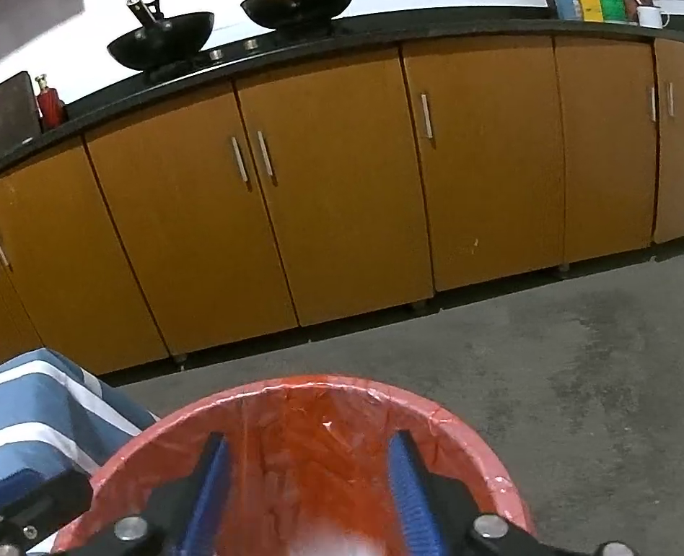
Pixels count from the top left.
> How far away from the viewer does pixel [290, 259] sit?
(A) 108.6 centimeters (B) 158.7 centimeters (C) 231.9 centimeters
(A)
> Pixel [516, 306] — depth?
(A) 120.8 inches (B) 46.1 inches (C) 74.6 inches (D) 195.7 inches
(B)
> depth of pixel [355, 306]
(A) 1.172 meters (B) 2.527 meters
(A)
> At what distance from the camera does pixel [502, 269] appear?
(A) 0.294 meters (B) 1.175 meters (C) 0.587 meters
(B)
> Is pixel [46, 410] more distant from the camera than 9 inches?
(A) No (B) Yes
(B)
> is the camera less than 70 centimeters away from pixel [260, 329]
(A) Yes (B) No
(B)
